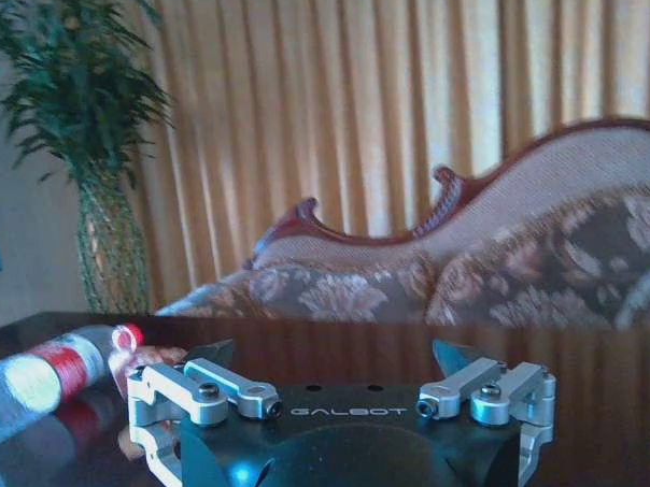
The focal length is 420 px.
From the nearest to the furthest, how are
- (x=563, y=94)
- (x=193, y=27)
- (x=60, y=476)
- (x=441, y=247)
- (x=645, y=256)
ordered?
(x=60, y=476) → (x=645, y=256) → (x=441, y=247) → (x=563, y=94) → (x=193, y=27)

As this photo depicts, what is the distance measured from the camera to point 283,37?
223.9cm

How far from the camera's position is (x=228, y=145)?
2458mm

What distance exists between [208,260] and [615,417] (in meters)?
2.505

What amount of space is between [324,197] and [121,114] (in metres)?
1.077

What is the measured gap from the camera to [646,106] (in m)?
1.838

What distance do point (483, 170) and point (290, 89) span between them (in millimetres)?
1091

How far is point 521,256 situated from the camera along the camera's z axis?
1.321 meters

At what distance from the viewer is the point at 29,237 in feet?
8.035

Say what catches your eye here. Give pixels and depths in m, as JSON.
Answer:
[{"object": "bottle", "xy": [39, 383], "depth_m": 0.377}]

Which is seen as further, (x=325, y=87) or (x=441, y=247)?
(x=325, y=87)

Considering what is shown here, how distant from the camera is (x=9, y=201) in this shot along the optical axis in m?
2.351

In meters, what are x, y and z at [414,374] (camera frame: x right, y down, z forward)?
(0.087, 0.127, 0.407)

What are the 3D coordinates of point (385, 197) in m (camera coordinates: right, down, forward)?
(0.317, -0.242, 2.217)

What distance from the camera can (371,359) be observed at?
447 mm

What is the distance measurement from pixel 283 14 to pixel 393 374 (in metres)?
2.265

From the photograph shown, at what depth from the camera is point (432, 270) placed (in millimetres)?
1503

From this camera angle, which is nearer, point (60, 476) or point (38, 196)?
point (60, 476)
